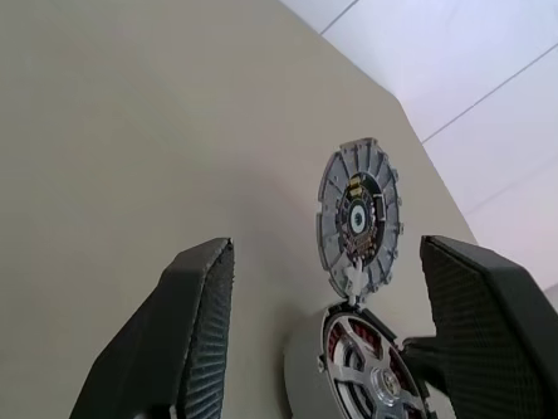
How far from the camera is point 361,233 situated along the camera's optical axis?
0.271 metres

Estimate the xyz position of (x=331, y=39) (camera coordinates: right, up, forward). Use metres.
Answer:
(0.074, 0.238, 0.692)

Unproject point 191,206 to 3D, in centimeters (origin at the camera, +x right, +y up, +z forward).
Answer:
(-4.5, 0.1, 25.7)

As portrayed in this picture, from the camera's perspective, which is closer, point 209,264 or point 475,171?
point 209,264

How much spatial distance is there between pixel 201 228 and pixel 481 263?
0.189 metres

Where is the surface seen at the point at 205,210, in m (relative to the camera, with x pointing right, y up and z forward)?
(-0.039, -0.001, 0.264)

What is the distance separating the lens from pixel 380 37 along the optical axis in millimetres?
702

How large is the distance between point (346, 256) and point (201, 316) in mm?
188

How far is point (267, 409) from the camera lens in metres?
0.219

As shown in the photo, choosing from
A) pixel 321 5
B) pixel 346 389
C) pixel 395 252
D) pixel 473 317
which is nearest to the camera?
pixel 473 317

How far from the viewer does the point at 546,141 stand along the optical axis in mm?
866

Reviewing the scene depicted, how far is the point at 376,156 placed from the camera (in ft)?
0.904

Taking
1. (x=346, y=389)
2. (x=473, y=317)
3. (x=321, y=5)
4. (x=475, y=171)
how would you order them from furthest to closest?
(x=475, y=171), (x=321, y=5), (x=346, y=389), (x=473, y=317)

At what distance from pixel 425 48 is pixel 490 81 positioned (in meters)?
0.136

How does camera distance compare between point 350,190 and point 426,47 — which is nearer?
point 350,190

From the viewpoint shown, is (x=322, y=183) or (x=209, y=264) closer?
(x=209, y=264)

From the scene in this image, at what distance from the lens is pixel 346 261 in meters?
0.253

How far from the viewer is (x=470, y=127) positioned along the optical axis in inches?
32.91

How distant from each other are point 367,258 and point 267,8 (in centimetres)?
41.2

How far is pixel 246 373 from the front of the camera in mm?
223

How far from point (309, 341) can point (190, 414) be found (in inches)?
6.68

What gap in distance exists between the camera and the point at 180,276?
78 millimetres
